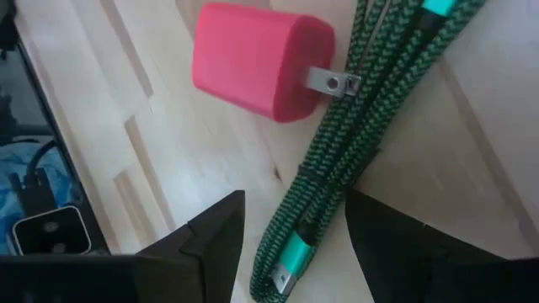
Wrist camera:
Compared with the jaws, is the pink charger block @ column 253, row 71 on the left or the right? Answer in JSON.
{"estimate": "left"}

